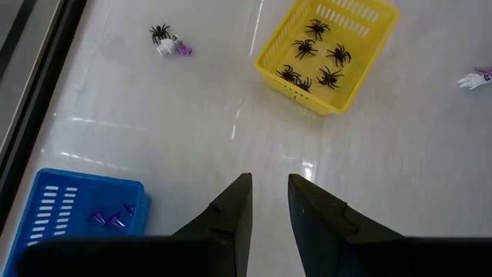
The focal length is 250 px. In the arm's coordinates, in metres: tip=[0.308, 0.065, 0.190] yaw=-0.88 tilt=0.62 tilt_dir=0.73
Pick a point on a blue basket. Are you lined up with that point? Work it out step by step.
Blue basket: pixel (71, 195)
Where the gripper would land if lowered vertically: (262, 200)
Error right in the picture ≈ -0.223 m
Error up in the picture ≈ 0.005 m
Picture right, in the arm's axes = (cos(yaw), sin(yaw)) = (cos(-0.88), sin(-0.88)) = (0.637, -0.771)
Picture up, in the arm's axes = (-sin(yaw), cos(yaw)) = (0.771, 0.637)
Move = error right · picture right + error up · picture up = -0.223 · (0.637, -0.771) + 0.005 · (0.771, 0.637) = (-0.138, 0.175) m
New position = tip + move = (0.308, 0.065) + (-0.138, 0.175) = (0.170, 0.240) m
Distance to move = √((-0.138)² + 0.175²) = 0.223 m
Lined up (within 0.02 m)? 0.223 ≥ 0.02, so no
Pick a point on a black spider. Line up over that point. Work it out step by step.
Black spider: pixel (318, 26)
Where the gripper would land if lowered vertically: (262, 200)
Error right in the picture ≈ 0.081 m
Error up in the picture ≈ 0.229 m
Picture right, in the arm's axes = (cos(yaw), sin(yaw)) = (cos(-0.88), sin(-0.88)) = (0.637, -0.771)
Picture up, in the arm's axes = (-sin(yaw), cos(yaw)) = (0.771, 0.637)
Move = error right · picture right + error up · picture up = 0.081 · (0.637, -0.771) + 0.229 · (0.771, 0.637) = (0.228, 0.083) m
New position = tip + move = (0.308, 0.065) + (0.228, 0.083) = (0.536, 0.148) m
Distance to move = √(0.228² + 0.083²) = 0.243 m
Lined up already (within 0.02 m)? 0.243 ≥ 0.02, so no
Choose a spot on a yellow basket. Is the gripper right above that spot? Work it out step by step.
Yellow basket: pixel (361, 20)
Where the gripper would land if lowered vertically: (262, 200)
Error right in the picture ≈ 0.130 m
Error up in the picture ≈ 0.220 m
Picture right, in the arm's axes = (cos(yaw), sin(yaw)) = (cos(-0.88), sin(-0.88)) = (0.637, -0.771)
Picture up, in the arm's axes = (-sin(yaw), cos(yaw)) = (0.771, 0.637)
Move = error right · picture right + error up · picture up = 0.130 · (0.637, -0.771) + 0.220 · (0.771, 0.637) = (0.252, 0.040) m
New position = tip + move = (0.308, 0.065) + (0.252, 0.040) = (0.560, 0.105) m
Distance to move = √(0.252² + 0.040²) = 0.255 m
Lined up (within 0.02 m)? 0.255 ≥ 0.02, so no
